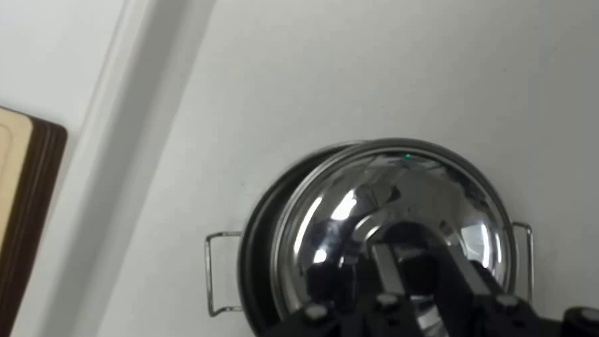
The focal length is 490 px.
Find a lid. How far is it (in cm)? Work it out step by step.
Location: (394, 191)
Edge pixels: (276, 232), (503, 206)
Apparent span = √((503 - 276)² + (232 - 206)²) = 228 px
Actual span ≈ 8.8 cm
Depth = focal length × actual span / apparent span = 490 × 8.8 / 228 = 18.9 cm
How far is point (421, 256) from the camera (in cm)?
17.0
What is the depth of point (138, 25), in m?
0.21
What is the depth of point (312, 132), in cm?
22.6
